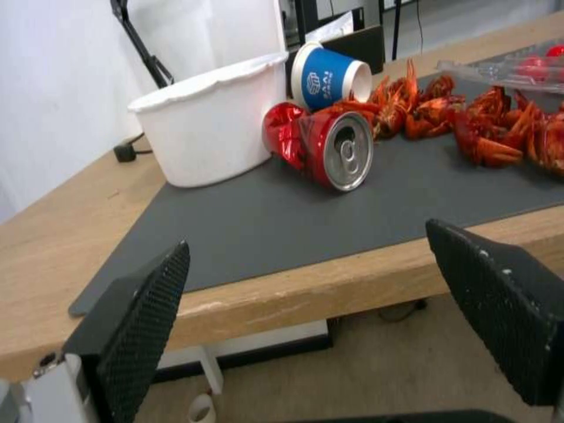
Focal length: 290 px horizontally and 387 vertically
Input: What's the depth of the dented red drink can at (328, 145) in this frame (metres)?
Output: 0.244 m.
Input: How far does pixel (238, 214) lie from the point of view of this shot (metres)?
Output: 0.280 m.
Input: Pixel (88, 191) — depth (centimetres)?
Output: 51.1 cm.
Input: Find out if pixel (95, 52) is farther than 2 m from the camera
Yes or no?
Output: No.
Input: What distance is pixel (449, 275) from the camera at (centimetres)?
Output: 10.2 cm.
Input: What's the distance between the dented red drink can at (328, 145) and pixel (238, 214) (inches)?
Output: 3.9 in.
